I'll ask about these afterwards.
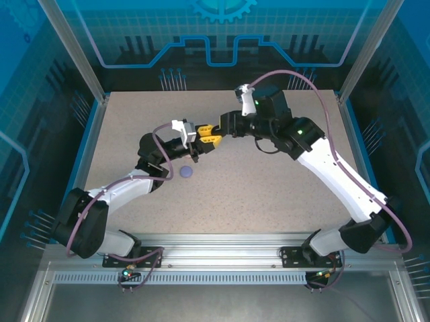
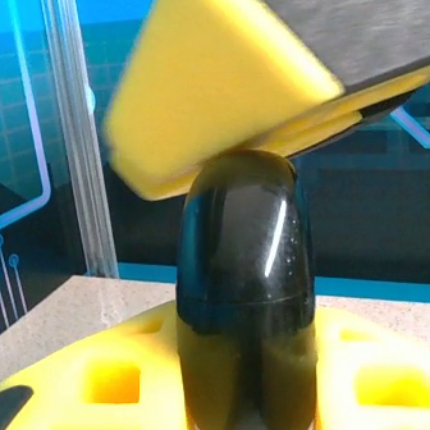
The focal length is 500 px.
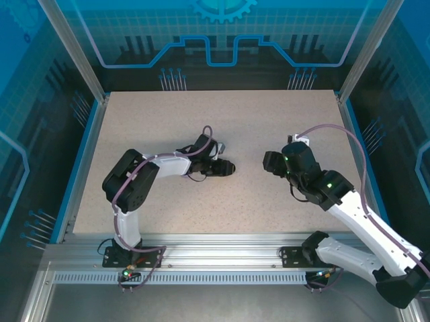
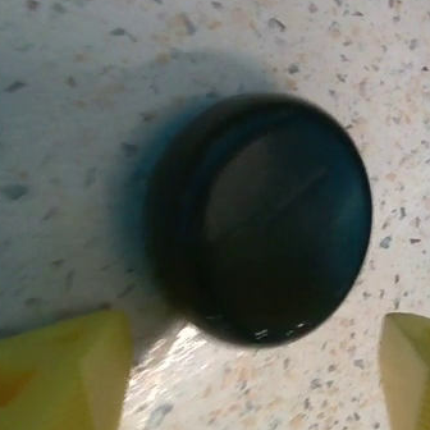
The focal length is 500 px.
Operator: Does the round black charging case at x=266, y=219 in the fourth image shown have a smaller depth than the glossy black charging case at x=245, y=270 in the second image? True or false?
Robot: False
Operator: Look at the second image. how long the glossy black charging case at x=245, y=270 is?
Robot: Approximately 1.5 in
